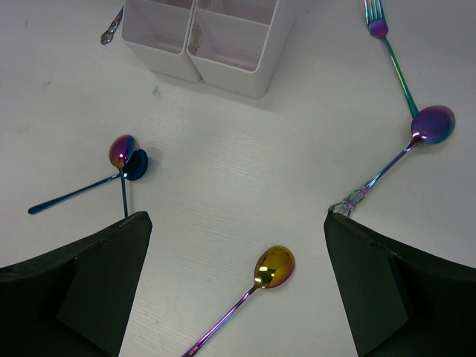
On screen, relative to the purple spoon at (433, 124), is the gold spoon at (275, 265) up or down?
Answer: down
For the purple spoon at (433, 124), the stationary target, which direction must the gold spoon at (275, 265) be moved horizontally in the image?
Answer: right
